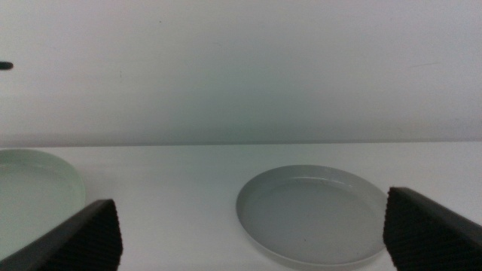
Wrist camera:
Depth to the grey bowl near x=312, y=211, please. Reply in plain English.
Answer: The grey bowl near x=312, y=211 lies at roughly 443 mm from the camera.
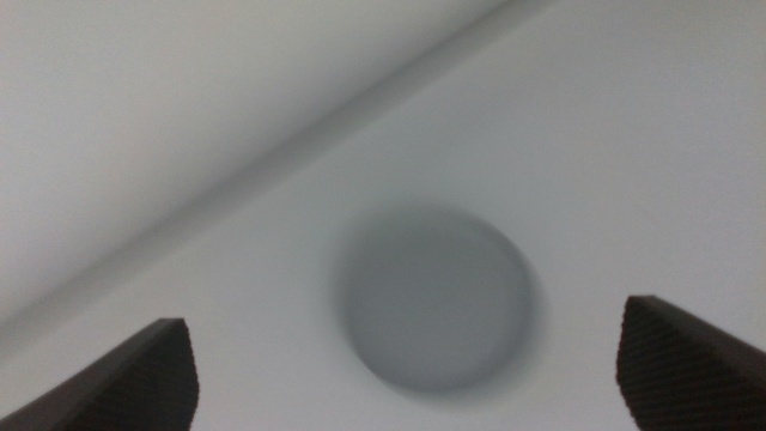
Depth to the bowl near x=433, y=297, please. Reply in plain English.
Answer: The bowl near x=433, y=297 lies at roughly 536 mm from the camera.
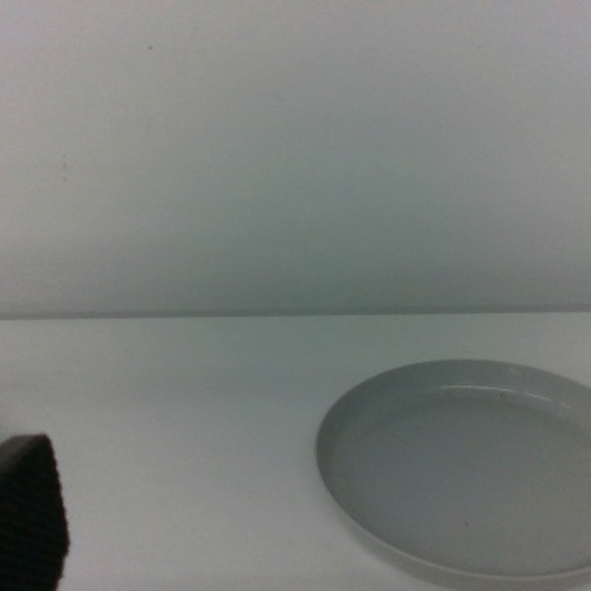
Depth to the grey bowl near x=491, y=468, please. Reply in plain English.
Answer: The grey bowl near x=491, y=468 lies at roughly 437 mm from the camera.
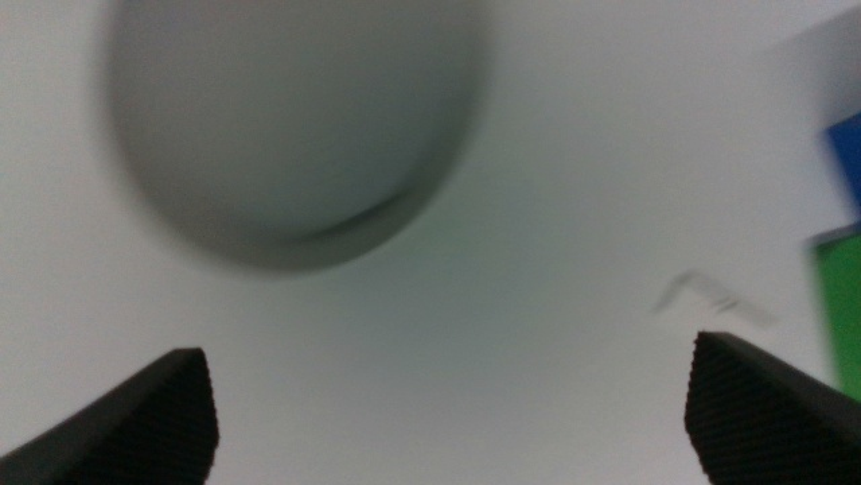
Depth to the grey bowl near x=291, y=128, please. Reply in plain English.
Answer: The grey bowl near x=291, y=128 lies at roughly 311 mm from the camera.
